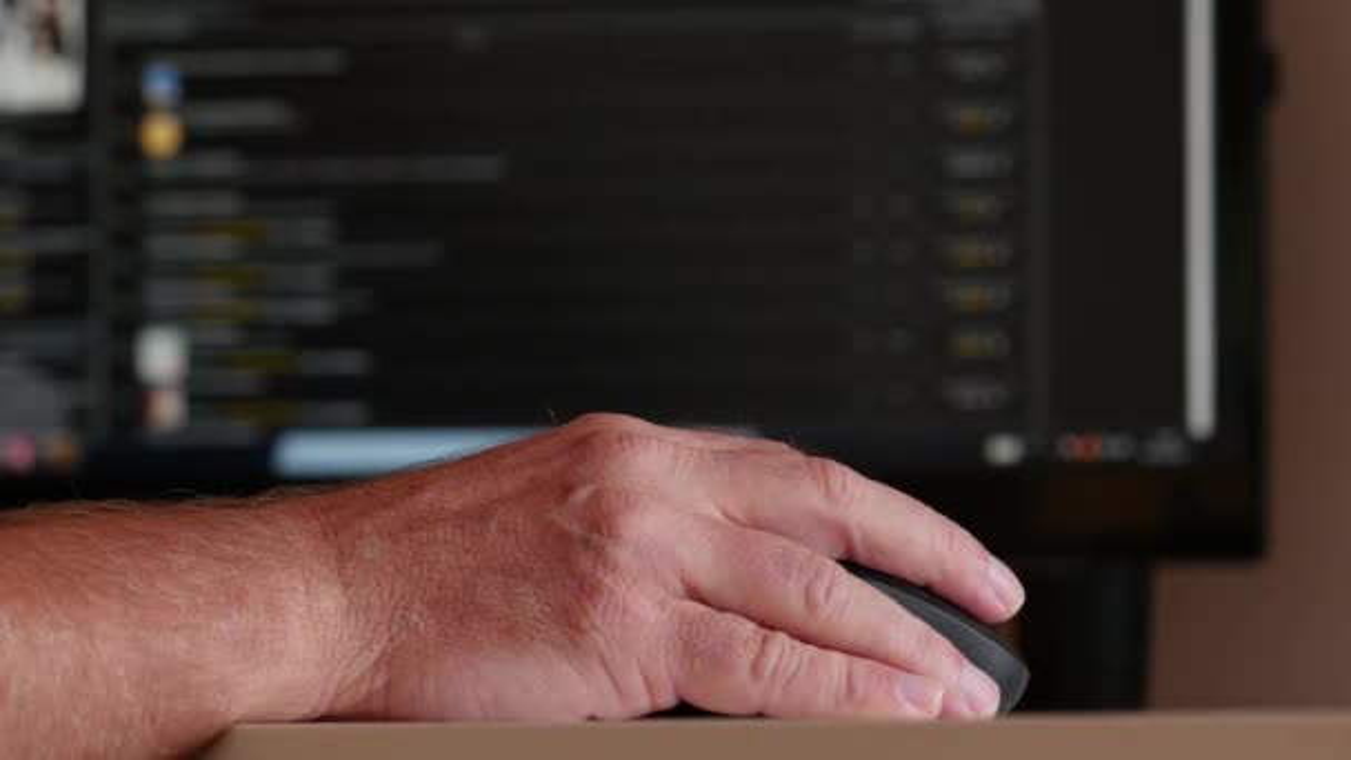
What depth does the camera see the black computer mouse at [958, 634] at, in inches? Roughly 34.1 inches.
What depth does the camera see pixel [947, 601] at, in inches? Roughly 34.5 inches.
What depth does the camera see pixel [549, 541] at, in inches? Roughly 34.3 inches.
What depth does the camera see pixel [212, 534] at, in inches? Roughly 32.9 inches.
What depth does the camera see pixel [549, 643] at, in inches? Roughly 32.8 inches.
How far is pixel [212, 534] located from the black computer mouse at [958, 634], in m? The distance is about 0.183 meters.
